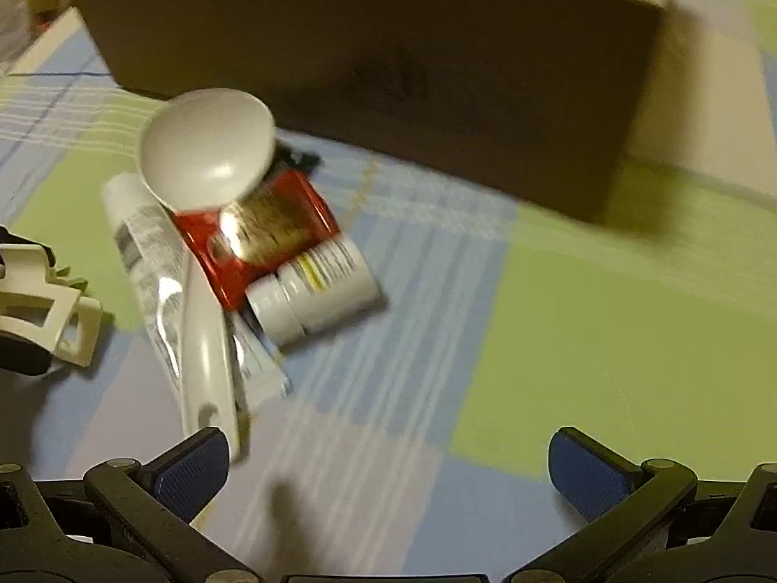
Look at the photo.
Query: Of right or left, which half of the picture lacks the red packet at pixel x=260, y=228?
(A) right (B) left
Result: A
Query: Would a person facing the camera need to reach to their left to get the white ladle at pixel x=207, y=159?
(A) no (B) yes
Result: A
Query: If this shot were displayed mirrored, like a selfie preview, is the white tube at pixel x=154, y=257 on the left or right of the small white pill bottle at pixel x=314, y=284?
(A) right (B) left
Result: A
